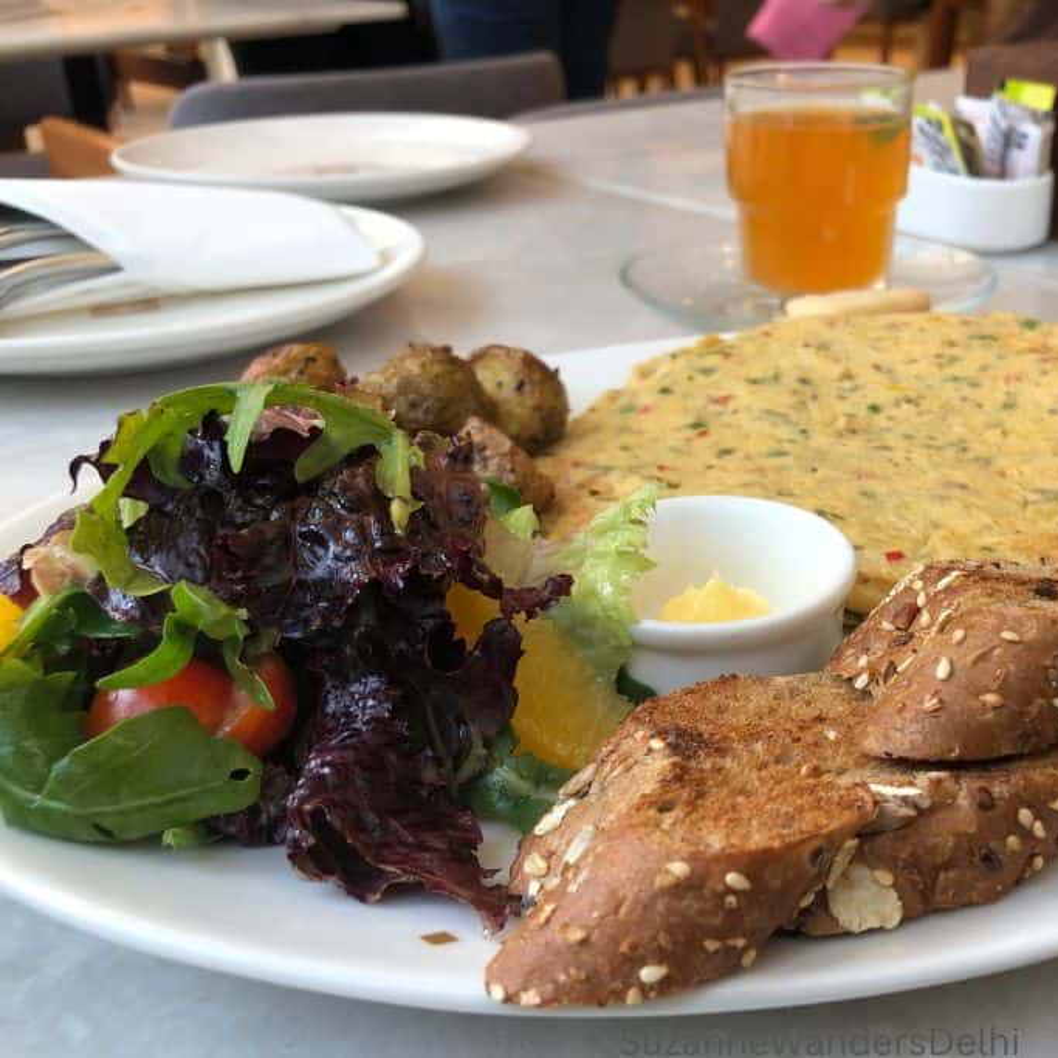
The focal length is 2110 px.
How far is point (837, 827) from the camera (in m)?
0.42
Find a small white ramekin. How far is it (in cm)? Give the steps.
Location: (745, 563)
Edge pixels: (634, 626), (852, 550)
Size in pixels = √((852 - 634)² + (626 - 550)²) = 231 px
Physical size ≈ 5.8 cm
Depth = focal length × physical size / size in pixels = 2110 × 5.8 / 231 = 53.0 cm
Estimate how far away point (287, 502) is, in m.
0.47
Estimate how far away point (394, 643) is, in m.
0.46
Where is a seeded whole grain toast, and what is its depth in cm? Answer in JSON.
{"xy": [772, 837], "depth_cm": 42.1}
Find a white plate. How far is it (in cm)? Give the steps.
Location: (329, 154)
Edge pixels: (110, 157), (522, 151)
Size in pixels = √((522 - 110)² + (157 - 151)²) = 412 px
Physical size ≈ 18.2 cm
Depth = focal length × physical size / size in pixels = 2110 × 18.2 / 412 = 93.2 cm
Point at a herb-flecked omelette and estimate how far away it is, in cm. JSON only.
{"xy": [934, 442], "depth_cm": 59.7}
